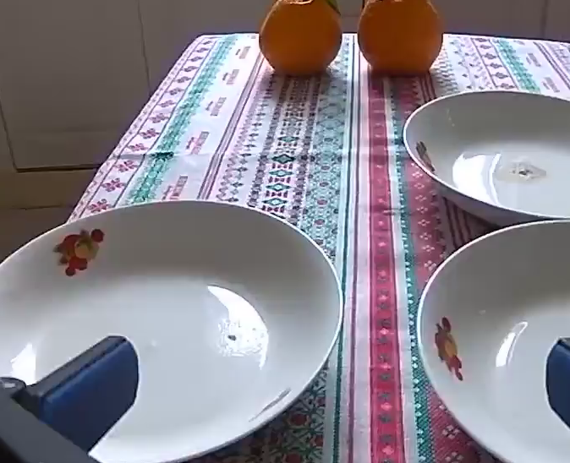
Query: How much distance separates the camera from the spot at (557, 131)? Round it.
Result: 0.45 m.
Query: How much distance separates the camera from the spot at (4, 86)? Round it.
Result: 1.31 m.
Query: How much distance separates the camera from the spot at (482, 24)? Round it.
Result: 1.19 m.
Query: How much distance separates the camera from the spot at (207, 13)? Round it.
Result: 1.21 m.
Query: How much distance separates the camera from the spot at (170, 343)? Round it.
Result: 0.30 m.
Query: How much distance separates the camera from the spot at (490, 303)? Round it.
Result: 0.30 m.
